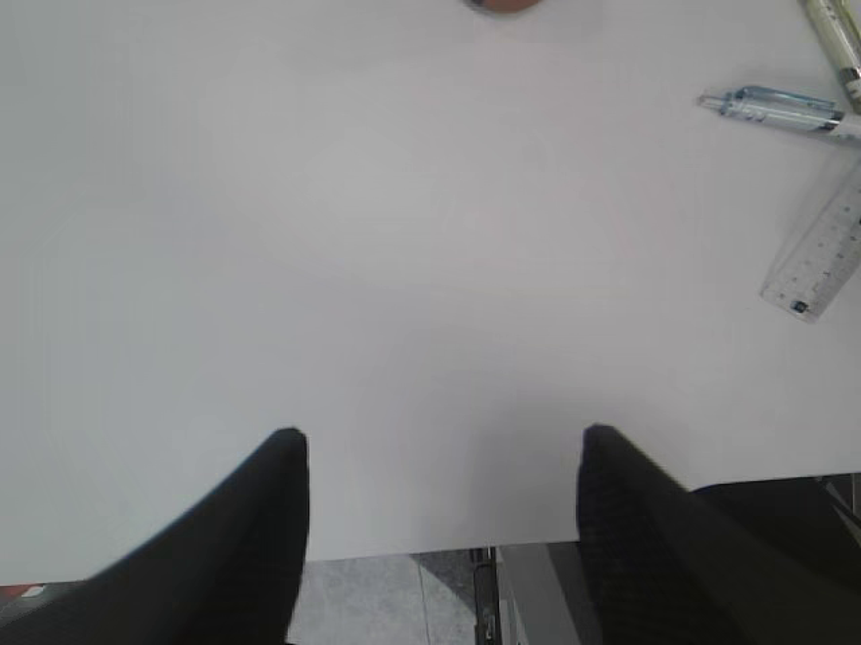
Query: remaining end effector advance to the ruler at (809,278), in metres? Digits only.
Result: 0.215
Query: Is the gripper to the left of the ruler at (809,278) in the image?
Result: yes
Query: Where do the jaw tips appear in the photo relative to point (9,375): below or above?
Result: below
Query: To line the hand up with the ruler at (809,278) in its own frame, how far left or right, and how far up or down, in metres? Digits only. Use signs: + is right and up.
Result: [0.185, -0.037]
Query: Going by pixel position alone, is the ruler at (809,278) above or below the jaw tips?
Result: above
